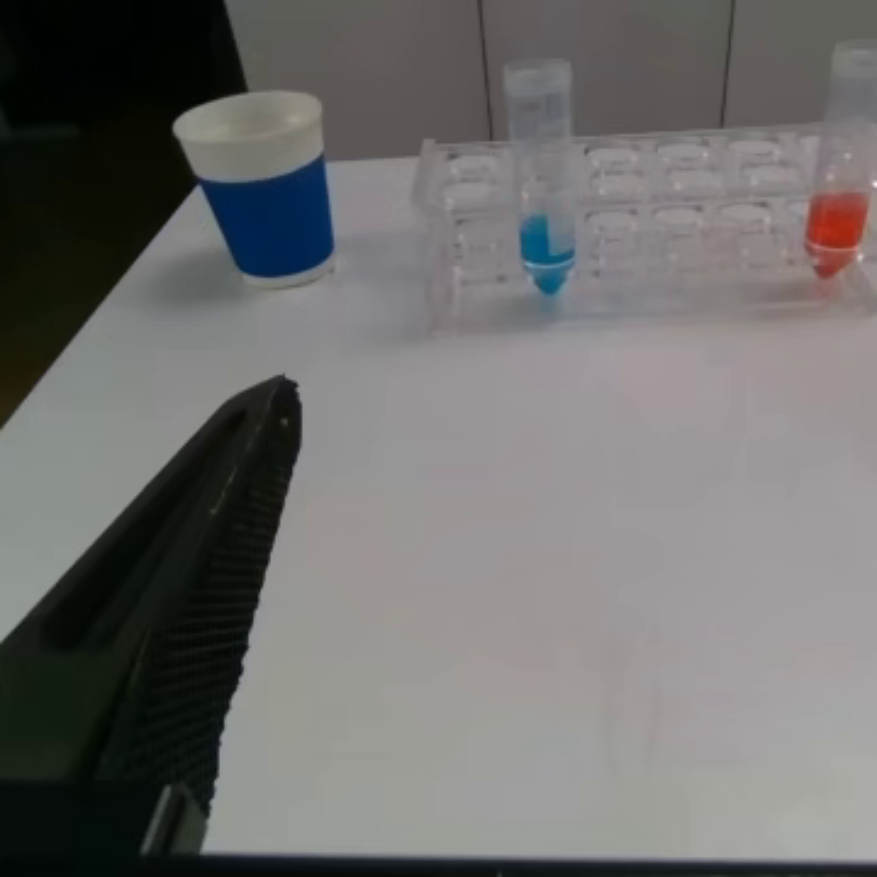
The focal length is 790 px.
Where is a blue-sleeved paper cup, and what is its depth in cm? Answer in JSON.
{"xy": [283, 218], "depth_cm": 43.1}
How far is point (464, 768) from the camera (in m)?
0.238
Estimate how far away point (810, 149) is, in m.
0.405
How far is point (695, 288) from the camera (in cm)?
41.6
